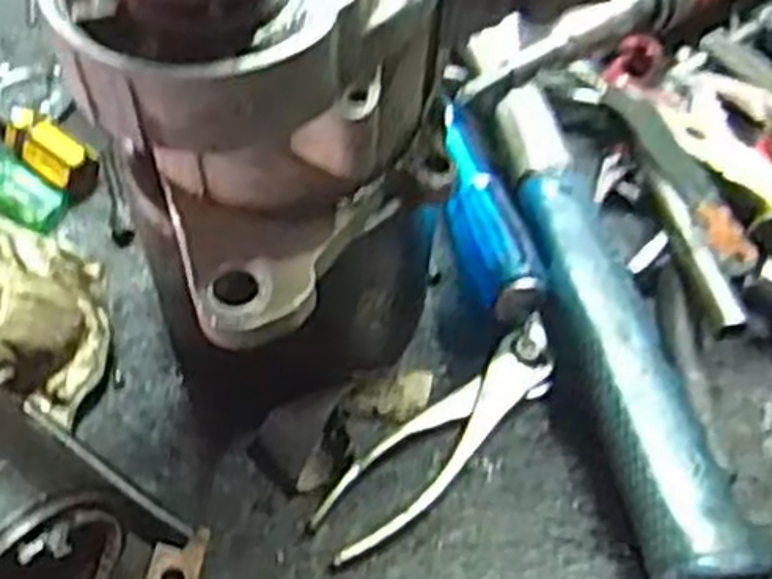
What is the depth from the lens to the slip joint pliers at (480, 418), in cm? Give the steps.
Opposite edges: (308, 529), (545, 329)
Real size parallel to the image plane ≈ 11.9 cm
Size in the image = sqrt((545 - 308)^2 + (529 - 329)^2) = 310 px
Focal length ≈ 1020 px
Distance = focal length * real size / size in the image = 1020 * 11.9 / 310 = 39.2 cm
